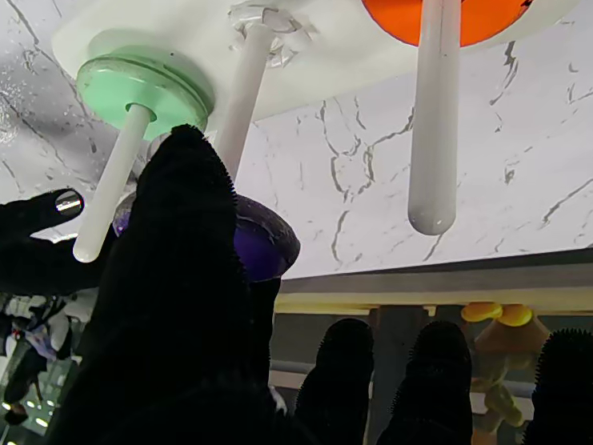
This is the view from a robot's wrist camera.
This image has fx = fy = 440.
which of the spot at (495, 83) and the spot at (542, 190) does the camera see from farther away
Reply in plain English.
Ranking the spot at (495, 83) and the spot at (542, 190) by depth, the farther comes out as the spot at (542, 190).
What's the depth to the spot at (383, 97)? Use inches. Reply in plain English.
Measured from the camera, the spot at (383, 97) is 9.2 inches away.
How far into the scene is the spot at (463, 35), counting from the camera? Use inches. Reply in plain English.
The scene depth at the spot at (463, 35) is 5.1 inches.
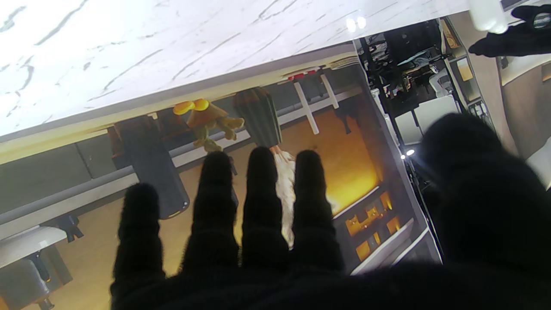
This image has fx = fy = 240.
which of the spot at (334, 137) and the spot at (186, 21) does the camera see from farther away
Reply in plain English.
Ranking the spot at (334, 137) and the spot at (186, 21) by depth, the farther comes out as the spot at (334, 137).
What's the depth to the spot at (38, 184)? Use inches. Reply in plain English.
Measured from the camera, the spot at (38, 184) is 18.0 inches away.
How far into the scene is the spot at (387, 212), counting from the camera? Use inches. Reply in plain English.
The scene depth at the spot at (387, 212) is 36.4 inches.
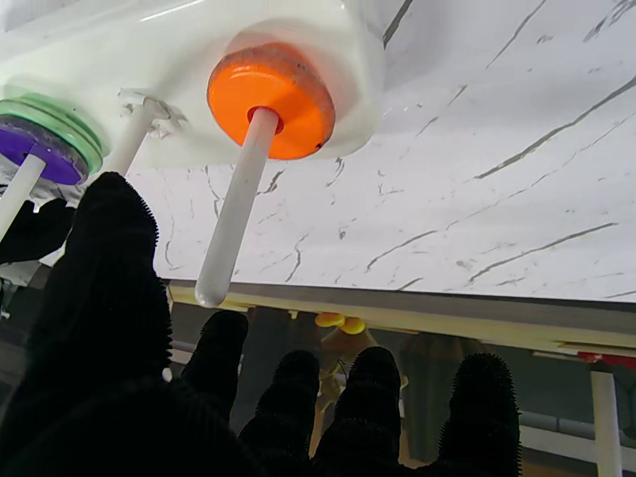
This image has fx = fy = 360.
which of the spot at (525, 262) and the spot at (203, 77) does the camera see from farther away
Reply in plain English.
Ranking the spot at (525, 262) and the spot at (203, 77) by depth, the farther comes out as the spot at (525, 262).
What's the depth to the spot at (359, 36)? Use inches. Reply in plain English.
Measured from the camera, the spot at (359, 36) is 4.7 inches away.
How far into the scene is the spot at (488, 281), counting from the camera? Use inches. Reply in plain English.
The scene depth at the spot at (488, 281) is 13.0 inches.
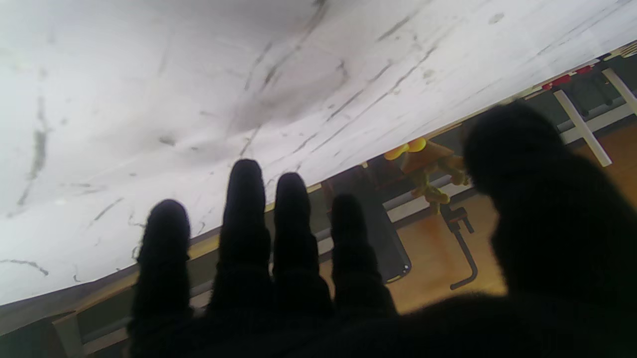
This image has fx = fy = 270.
which of the spot at (477, 142) and the spot at (101, 136) does the camera see from farther away
Reply in plain English.
Ranking the spot at (477, 142) and the spot at (101, 136) by depth, the farther comes out as the spot at (101, 136).
What's the depth to the spot at (526, 196)? Use inches. Reply in plain English.
Measured from the camera, the spot at (526, 196) is 2.3 inches away.
How far into the scene is the spot at (296, 86), counting from the camera? Use inches. Reply in plain English.
The scene depth at the spot at (296, 86) is 4.8 inches.
